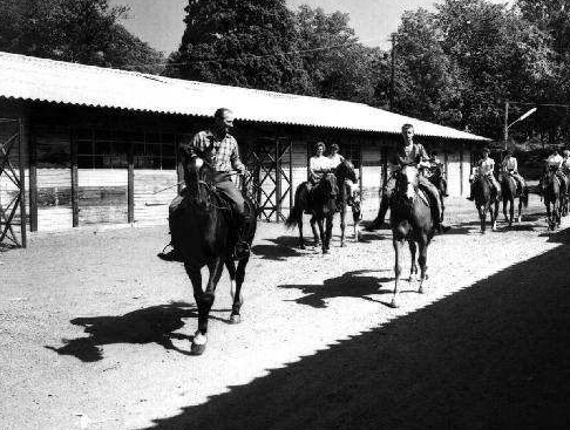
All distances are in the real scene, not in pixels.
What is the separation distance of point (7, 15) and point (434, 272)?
2109 inches

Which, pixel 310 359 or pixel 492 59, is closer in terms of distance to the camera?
pixel 310 359

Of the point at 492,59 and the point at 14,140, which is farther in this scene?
the point at 492,59

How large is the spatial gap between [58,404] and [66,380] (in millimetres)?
600

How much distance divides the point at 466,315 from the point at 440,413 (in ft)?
9.71

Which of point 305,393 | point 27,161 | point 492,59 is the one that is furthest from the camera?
point 492,59

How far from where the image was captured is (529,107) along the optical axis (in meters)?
43.7

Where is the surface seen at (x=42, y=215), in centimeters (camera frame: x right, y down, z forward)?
(-656, -1, 1510)

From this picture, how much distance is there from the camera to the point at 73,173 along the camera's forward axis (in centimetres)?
1564

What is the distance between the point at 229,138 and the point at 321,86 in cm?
5077

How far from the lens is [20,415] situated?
455cm

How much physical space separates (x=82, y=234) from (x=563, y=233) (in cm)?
1354

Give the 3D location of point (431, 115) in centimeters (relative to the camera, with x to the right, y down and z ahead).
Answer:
(1184, -808, 4327)

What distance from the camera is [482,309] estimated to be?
7213 mm

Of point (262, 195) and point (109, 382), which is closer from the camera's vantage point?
point (109, 382)

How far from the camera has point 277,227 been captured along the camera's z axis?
17895 millimetres

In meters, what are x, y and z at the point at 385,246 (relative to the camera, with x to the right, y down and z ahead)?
(2.49, 0.78, 13.42)

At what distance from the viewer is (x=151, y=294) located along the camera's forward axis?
8.80 m

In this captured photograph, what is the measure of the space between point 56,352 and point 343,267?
19.2 feet

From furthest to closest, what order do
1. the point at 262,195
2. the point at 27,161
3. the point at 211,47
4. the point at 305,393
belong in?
the point at 211,47 → the point at 262,195 → the point at 27,161 → the point at 305,393

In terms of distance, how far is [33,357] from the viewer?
5.93 m

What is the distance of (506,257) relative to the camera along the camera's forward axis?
11383 mm

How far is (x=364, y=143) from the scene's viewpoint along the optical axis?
2538cm
